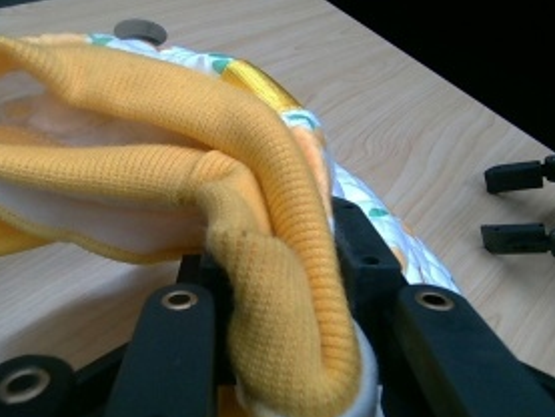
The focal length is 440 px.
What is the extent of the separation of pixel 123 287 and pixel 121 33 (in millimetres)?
263

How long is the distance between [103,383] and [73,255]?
20.3 cm

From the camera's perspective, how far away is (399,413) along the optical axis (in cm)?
7.3

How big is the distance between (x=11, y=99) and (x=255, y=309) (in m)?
0.07

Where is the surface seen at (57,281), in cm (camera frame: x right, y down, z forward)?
(-12.4, 4.1, 23.3)

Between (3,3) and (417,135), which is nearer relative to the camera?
(417,135)

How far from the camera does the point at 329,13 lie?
52.0 cm

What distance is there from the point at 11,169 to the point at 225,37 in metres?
0.38

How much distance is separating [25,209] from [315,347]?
78 millimetres

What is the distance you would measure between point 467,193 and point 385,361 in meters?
0.33

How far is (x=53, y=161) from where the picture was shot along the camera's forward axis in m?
0.09

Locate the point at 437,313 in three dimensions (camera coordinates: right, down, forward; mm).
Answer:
(25, 17, 71)

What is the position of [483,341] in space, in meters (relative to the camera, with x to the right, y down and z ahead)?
(0.030, 0.019, 0.065)

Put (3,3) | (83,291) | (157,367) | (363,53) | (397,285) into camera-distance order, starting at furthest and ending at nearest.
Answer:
(3,3)
(363,53)
(83,291)
(397,285)
(157,367)

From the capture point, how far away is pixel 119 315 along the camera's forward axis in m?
0.23

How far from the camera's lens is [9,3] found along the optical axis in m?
1.43

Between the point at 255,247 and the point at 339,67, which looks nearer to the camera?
the point at 255,247

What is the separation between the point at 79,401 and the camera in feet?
0.20

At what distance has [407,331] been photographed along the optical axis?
0.231 feet

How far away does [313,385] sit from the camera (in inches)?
2.72

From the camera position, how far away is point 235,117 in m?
0.09

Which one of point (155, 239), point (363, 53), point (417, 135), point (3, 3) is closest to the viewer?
point (155, 239)

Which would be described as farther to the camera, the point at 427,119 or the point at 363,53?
the point at 363,53
